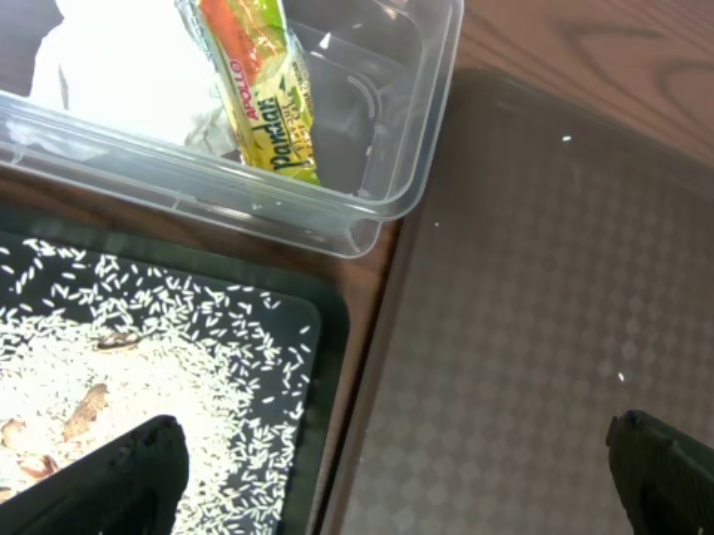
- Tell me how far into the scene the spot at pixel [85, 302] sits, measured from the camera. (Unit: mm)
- The depth is 275 millimetres.
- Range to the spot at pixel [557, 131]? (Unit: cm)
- Roughly 35.3 centimetres from the viewpoint.
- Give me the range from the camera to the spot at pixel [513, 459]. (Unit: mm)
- Somewhere near 313 millimetres.
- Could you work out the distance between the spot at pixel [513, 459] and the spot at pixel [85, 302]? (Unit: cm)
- Somewhere around 27.7 centimetres.
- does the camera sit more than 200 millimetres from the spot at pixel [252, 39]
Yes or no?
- Yes
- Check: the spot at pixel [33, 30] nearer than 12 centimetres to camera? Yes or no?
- No
